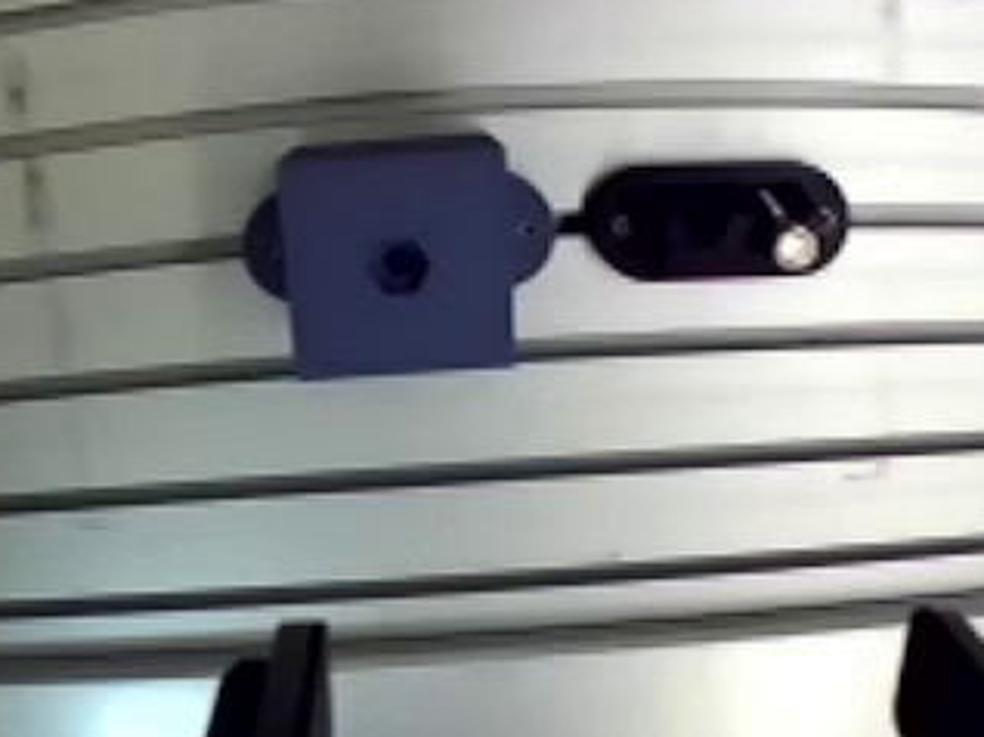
| direct distance the bench @ (654, 503)–the blue block @ (394, 252) (cm) | 17.1 |
| width of the black oval holder @ (669, 221) in scene (cm) | 4.4 |
| proximity winner the blue block @ (394, 252) vs the bench @ (654, 503) | blue block |
